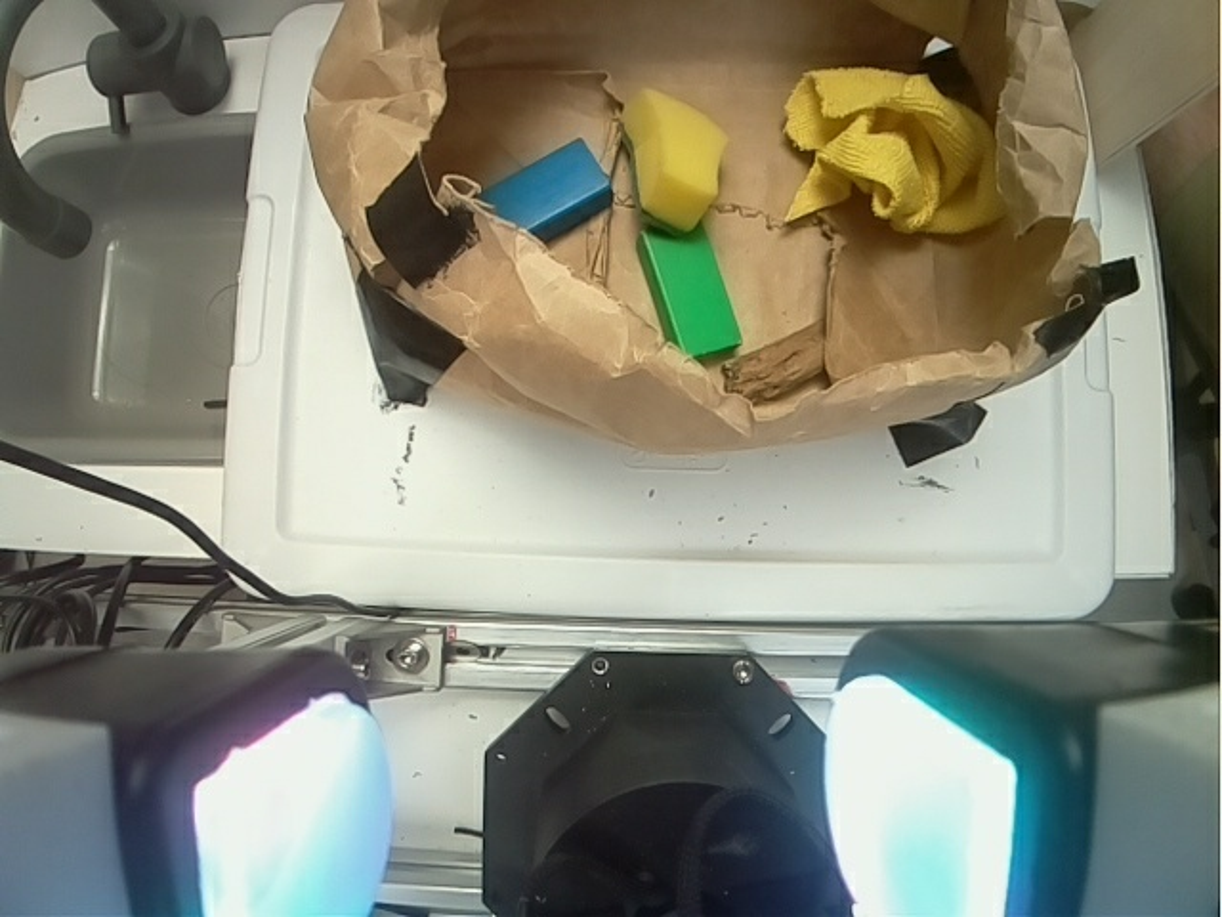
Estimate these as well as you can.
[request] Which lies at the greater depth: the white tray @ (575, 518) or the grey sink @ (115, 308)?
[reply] Of the pair the white tray @ (575, 518) and the grey sink @ (115, 308), the one farther out is the grey sink.
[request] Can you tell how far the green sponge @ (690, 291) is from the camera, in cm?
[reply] The green sponge @ (690, 291) sits 26.8 centimeters from the camera.
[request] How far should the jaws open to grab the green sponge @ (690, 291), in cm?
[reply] The real-world width of the green sponge @ (690, 291) is close to 3.1 centimeters.
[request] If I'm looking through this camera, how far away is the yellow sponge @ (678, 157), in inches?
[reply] The depth of the yellow sponge @ (678, 157) is 9.8 inches.
